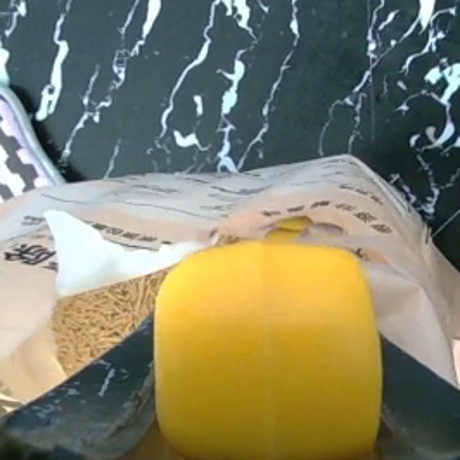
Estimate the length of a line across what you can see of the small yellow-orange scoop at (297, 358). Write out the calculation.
True size ≈ 2.6 cm
Endpoints: (154, 358), (379, 358)
Size in pixels = 379 − 154 = 225 px
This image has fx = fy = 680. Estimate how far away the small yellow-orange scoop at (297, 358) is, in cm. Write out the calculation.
Depth = focal length × true size ÷ size in pixels = 680 × 2.6 ÷ 225 = 7.9 cm
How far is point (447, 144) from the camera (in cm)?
31.1
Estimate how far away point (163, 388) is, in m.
0.077
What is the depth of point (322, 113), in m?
0.339
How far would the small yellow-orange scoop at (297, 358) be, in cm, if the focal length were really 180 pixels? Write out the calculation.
Depth = focal length × true size ÷ size in pixels = 180 × 2.6 ÷ 225 = 2.1 cm
